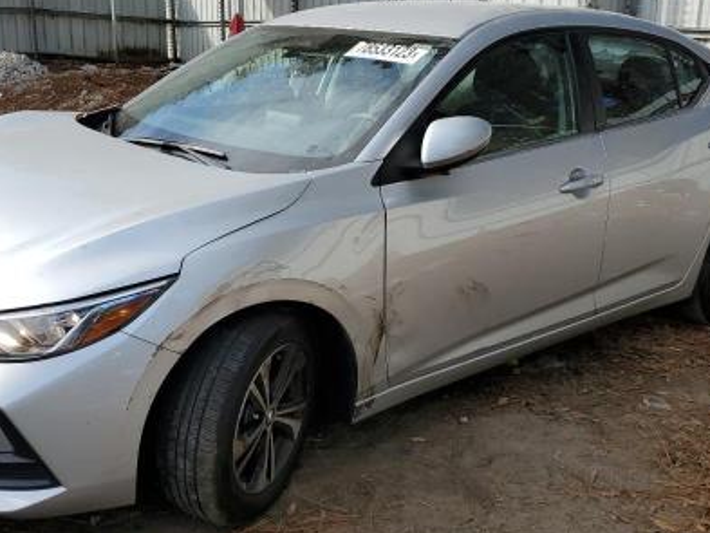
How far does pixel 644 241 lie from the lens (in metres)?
4.13

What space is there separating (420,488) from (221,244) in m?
1.22

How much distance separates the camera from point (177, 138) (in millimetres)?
3401

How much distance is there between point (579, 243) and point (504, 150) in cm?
56

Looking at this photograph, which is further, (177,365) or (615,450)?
(615,450)

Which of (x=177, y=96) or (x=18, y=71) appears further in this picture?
(x=18, y=71)

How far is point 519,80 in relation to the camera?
3679mm

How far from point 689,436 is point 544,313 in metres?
0.76

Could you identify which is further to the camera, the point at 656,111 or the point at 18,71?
the point at 18,71

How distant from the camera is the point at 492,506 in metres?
3.15

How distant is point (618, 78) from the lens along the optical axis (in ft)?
13.6

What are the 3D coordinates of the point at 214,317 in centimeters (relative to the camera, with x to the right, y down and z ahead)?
(-41, 15, 260)

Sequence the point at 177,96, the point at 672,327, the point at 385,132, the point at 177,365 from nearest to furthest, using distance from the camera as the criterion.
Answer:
the point at 177,365
the point at 385,132
the point at 177,96
the point at 672,327

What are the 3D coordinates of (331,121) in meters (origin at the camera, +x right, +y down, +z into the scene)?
(-0.09, -0.53, 3.30)

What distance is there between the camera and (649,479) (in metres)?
3.38

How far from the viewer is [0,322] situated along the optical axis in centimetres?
235

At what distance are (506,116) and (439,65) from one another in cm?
39

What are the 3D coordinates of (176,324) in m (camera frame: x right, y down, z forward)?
(-0.51, 0.16, 2.50)

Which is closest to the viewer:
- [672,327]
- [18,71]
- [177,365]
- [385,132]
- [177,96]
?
[177,365]

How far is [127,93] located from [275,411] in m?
12.8

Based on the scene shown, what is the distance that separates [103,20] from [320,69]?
20.6m

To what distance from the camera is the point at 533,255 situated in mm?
3584

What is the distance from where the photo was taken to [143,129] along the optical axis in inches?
140
